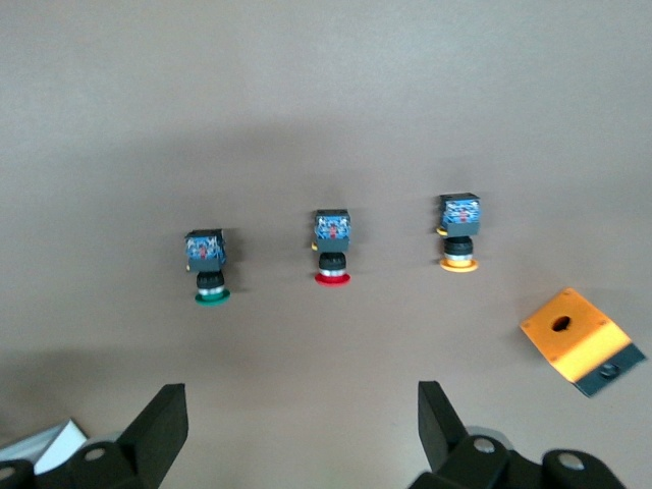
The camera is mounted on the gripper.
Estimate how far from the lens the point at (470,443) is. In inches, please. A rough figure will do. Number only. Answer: 4
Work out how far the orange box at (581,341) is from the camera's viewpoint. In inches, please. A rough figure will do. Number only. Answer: 15
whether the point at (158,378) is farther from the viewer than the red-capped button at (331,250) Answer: yes
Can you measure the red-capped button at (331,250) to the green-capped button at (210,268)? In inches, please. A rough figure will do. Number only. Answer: 5
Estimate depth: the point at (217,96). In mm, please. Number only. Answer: 377
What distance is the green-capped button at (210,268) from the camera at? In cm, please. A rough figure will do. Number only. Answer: 41
